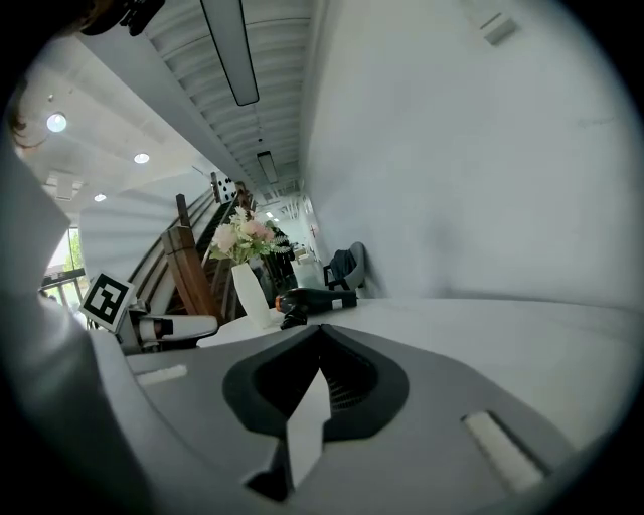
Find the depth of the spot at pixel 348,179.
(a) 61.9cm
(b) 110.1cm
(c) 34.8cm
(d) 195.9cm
(b)
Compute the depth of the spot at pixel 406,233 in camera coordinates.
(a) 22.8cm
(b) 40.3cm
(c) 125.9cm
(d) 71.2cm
(d)
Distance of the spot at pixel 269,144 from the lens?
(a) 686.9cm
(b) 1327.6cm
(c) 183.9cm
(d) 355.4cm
(c)
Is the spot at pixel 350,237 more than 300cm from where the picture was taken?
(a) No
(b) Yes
(a)
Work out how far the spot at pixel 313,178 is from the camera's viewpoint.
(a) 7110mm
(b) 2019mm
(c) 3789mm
(b)
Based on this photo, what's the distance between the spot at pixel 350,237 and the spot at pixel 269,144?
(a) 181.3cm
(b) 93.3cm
(a)
